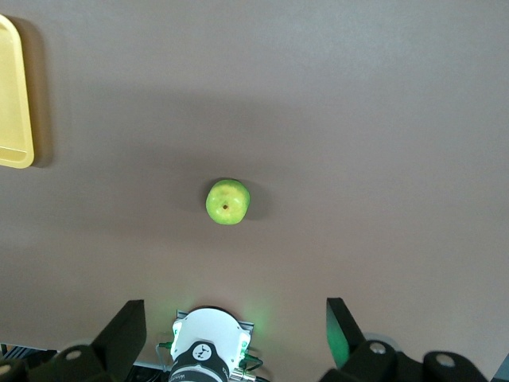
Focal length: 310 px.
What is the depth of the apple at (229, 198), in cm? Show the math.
Physical size ≈ 8.1 cm
Edge pixels: (218, 222), (238, 181)
Size in the image = √((238 - 218)² + (222 - 181)²) = 46 px
Depth = focal length · physical size / size in the image = 310 · 8.1 / 46 = 54.6 cm
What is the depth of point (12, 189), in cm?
64.1
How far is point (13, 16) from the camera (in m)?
0.509
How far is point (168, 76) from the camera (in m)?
0.526
